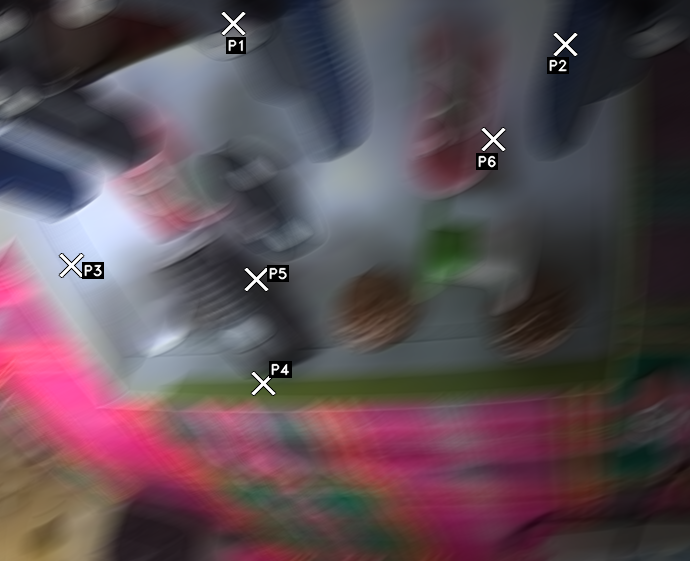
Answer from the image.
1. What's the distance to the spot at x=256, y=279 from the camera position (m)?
0.204 m
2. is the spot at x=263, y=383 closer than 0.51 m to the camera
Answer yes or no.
Yes
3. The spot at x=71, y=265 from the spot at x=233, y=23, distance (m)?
0.200 m
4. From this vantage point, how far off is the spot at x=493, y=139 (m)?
0.159 m
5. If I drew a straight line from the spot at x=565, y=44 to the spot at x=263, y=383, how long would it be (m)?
0.184 m
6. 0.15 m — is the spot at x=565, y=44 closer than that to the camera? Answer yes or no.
Yes
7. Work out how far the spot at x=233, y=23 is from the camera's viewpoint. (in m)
0.076 m
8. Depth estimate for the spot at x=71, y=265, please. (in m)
0.235 m
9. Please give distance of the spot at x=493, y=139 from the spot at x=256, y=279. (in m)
0.103 m
